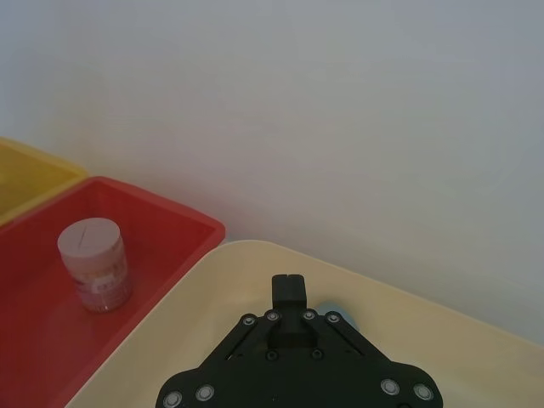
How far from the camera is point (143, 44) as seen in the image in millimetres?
335

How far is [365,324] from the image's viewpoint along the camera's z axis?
0.300 metres

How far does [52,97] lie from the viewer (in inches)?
16.33

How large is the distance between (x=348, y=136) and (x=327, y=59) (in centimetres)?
6.8

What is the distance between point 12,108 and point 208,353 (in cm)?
42.6

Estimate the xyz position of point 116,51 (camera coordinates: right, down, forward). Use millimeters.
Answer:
(-167, -162, 350)

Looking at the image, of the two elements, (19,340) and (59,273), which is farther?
(59,273)

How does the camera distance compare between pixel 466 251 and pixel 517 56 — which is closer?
pixel 517 56

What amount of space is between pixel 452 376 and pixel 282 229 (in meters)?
0.213

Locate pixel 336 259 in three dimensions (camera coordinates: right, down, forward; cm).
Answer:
(7.1, 6.3, 37.8)

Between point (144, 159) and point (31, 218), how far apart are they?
139mm

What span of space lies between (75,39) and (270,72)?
232mm

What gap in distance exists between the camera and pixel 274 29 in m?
0.279

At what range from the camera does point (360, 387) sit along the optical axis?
3.75 inches

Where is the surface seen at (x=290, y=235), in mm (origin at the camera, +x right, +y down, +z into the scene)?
(19, 36, 385)

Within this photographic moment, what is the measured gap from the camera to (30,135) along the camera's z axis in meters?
0.464

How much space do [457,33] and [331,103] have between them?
103mm

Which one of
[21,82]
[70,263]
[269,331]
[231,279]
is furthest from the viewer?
[21,82]

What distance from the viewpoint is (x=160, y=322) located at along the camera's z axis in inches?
9.26

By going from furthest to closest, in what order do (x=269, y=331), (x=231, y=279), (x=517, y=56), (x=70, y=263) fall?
(x=231, y=279) > (x=70, y=263) > (x=517, y=56) > (x=269, y=331)

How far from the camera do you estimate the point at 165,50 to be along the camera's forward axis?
329 mm

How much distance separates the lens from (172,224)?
346 mm

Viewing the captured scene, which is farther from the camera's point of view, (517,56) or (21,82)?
(21,82)
